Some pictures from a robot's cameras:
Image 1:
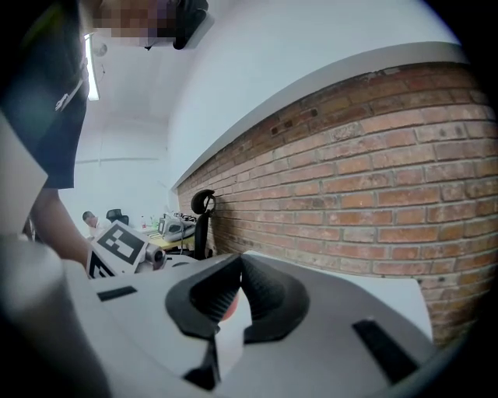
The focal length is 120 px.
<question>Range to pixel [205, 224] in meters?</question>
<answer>0.682</answer>
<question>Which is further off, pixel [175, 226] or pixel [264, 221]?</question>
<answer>pixel [175, 226]</answer>
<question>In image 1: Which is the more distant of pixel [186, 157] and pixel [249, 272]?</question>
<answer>pixel [186, 157]</answer>
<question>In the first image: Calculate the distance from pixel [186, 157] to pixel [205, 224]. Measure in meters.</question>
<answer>0.702</answer>
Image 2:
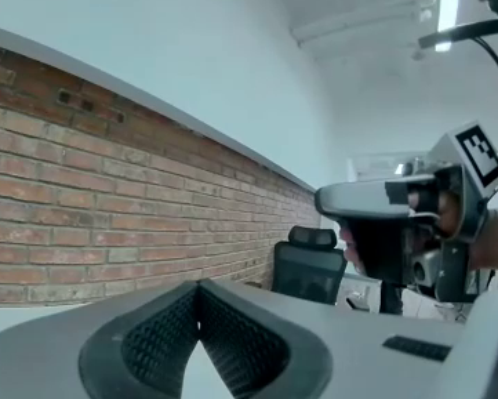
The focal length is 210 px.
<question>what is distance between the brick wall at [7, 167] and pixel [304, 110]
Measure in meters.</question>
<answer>2.007</answer>
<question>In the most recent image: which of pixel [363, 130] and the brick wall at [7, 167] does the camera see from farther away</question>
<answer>pixel [363, 130]</answer>
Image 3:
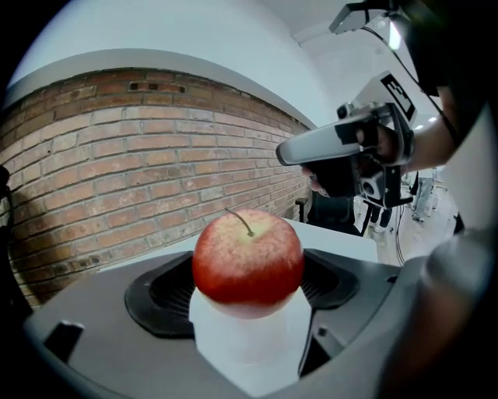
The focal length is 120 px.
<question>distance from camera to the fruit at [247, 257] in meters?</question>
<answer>0.054</answer>
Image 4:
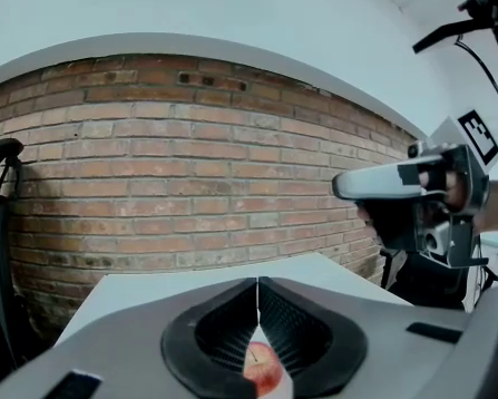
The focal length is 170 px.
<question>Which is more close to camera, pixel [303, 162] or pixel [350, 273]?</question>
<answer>pixel [350, 273]</answer>
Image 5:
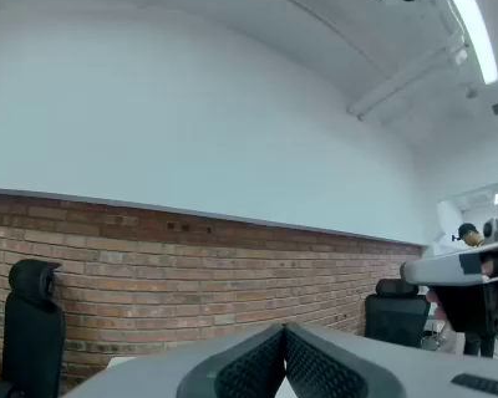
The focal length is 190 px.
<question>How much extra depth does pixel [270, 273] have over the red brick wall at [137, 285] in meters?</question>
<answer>0.265</answer>
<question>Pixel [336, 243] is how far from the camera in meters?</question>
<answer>1.288</answer>
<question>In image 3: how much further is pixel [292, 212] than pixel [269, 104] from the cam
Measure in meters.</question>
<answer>0.395</answer>
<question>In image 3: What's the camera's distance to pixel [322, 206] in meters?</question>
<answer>1.127</answer>
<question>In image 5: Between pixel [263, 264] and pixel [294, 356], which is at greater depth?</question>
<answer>pixel [263, 264]</answer>
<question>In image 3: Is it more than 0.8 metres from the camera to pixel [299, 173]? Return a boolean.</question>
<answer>True</answer>
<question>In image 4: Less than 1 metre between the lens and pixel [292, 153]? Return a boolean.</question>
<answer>True</answer>
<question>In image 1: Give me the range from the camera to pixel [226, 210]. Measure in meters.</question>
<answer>0.821</answer>
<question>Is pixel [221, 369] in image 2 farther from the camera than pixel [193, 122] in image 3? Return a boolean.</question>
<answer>False</answer>
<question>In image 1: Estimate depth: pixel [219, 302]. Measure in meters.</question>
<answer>0.072</answer>
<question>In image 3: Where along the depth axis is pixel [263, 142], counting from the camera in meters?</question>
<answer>0.686</answer>
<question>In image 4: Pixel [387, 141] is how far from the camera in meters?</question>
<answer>0.771</answer>
